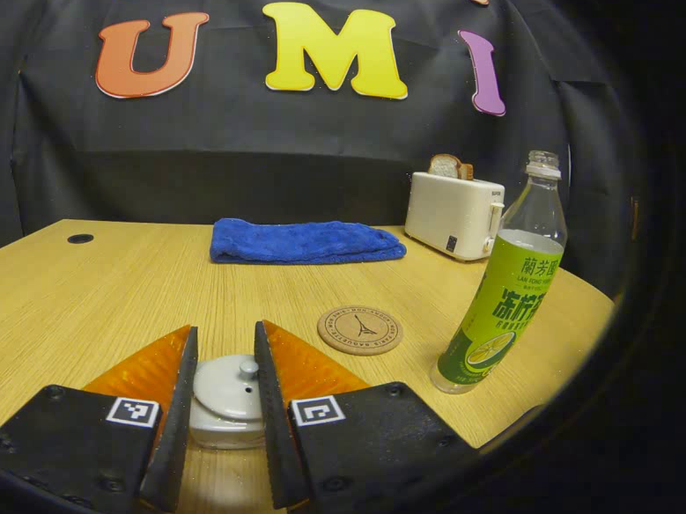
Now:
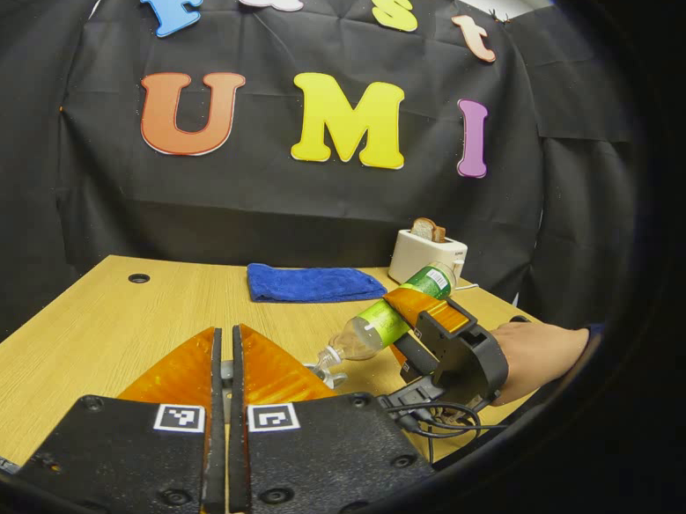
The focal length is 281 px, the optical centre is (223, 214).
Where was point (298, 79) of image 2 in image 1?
[268, 9]
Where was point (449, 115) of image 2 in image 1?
[452, 46]
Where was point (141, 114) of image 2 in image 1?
[96, 63]
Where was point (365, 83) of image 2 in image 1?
[346, 10]
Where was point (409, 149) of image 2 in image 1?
[412, 77]
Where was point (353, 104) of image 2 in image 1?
[336, 30]
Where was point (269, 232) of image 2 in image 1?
[245, 180]
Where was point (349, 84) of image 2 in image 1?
[328, 12]
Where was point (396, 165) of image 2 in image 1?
[399, 94]
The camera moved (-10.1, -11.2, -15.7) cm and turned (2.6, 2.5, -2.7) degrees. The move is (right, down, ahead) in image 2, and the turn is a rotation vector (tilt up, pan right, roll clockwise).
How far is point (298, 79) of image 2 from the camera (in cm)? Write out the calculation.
In image 1: (268, 9)
Lens distortion: too large to triangulate
Depth ~ 71.8 cm
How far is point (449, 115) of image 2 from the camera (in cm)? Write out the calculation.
In image 1: (452, 46)
Lens distortion: too large to triangulate
Depth ~ 63.7 cm
